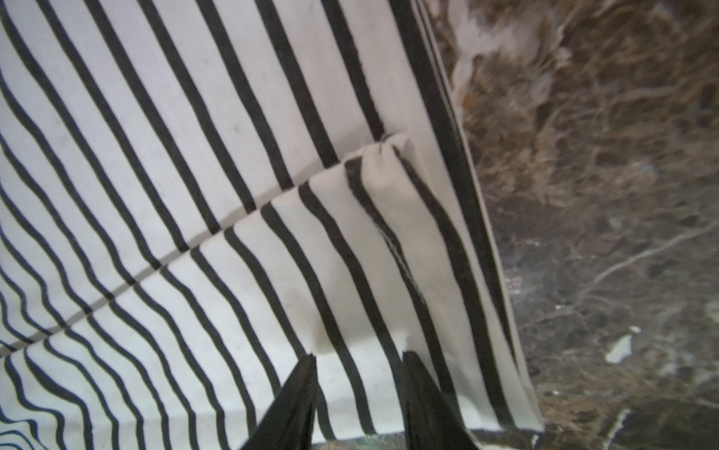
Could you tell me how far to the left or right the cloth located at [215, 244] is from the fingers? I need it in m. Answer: left 0.059 m
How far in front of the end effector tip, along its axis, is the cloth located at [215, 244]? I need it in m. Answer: 0.025 m
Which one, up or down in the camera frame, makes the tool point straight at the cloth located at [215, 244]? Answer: up
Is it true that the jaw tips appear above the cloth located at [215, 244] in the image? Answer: no
